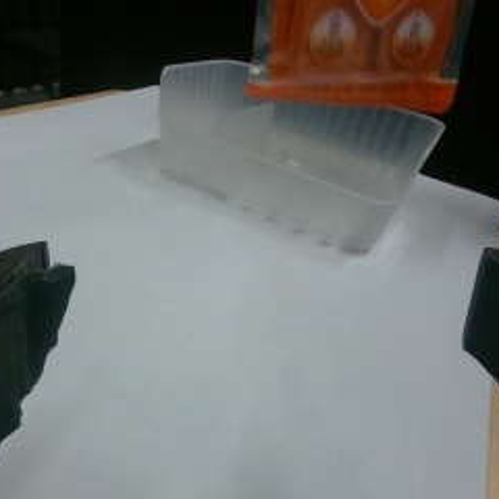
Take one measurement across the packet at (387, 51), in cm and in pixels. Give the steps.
Real size ≈ 15.8 cm
Edge pixels: (259, 39), (460, 58)
Size in the image = sqrt((460 - 259)^2 + (58 - 39)^2) = 202 px
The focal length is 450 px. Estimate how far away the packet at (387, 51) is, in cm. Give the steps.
Depth = focal length * real size / size in the image = 450 * 15.8 / 202 = 35.2 cm
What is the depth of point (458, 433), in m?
0.23
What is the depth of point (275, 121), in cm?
48.4
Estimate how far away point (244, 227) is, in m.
0.37
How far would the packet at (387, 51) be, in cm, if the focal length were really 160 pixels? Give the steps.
Depth = focal length * real size / size in the image = 160 * 15.8 / 202 = 12.5 cm
